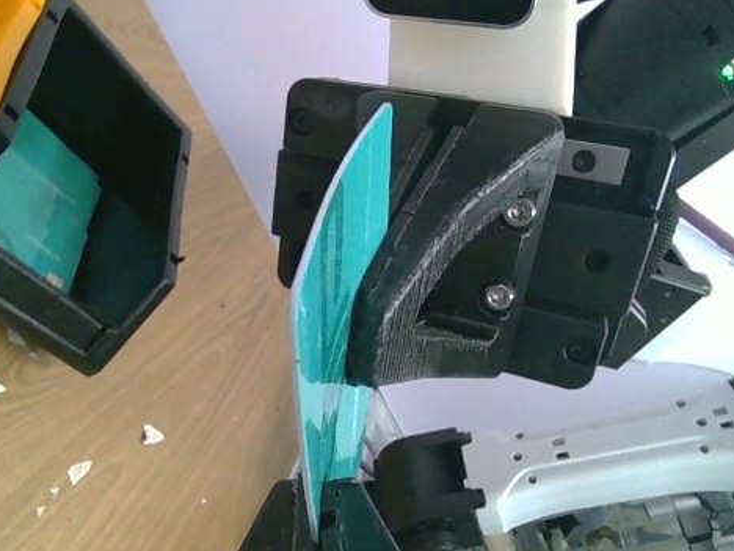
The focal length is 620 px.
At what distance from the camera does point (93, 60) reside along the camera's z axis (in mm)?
362

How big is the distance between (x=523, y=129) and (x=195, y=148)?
50.8 centimetres

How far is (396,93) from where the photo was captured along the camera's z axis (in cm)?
15.5

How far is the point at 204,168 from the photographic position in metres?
0.598

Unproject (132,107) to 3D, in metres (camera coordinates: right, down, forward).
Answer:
(-0.152, -0.109, 0.389)

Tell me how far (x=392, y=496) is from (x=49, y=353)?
257 millimetres

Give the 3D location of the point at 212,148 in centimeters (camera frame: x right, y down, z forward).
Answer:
(-16.1, -13.2, 63.2)

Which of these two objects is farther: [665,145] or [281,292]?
[281,292]

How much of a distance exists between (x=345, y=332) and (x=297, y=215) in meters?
0.092

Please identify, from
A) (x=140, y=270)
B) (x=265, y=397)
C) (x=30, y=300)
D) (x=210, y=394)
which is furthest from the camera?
(x=265, y=397)

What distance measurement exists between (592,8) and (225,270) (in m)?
0.399

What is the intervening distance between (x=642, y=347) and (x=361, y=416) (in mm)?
211

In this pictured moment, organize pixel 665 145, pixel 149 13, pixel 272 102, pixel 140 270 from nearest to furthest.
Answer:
pixel 665 145 < pixel 140 270 < pixel 149 13 < pixel 272 102

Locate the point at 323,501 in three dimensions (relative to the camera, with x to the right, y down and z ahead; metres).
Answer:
(-0.006, 0.031, 0.083)

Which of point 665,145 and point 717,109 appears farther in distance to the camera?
point 717,109

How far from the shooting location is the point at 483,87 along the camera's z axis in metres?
0.164

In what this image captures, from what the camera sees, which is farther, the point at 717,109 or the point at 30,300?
the point at 30,300

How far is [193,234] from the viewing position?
528 millimetres

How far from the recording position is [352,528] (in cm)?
7.3

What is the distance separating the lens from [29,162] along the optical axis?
0.357 meters

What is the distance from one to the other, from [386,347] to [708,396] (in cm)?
41.3

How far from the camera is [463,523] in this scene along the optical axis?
0.422 m

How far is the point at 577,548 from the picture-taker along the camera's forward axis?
137.5 centimetres
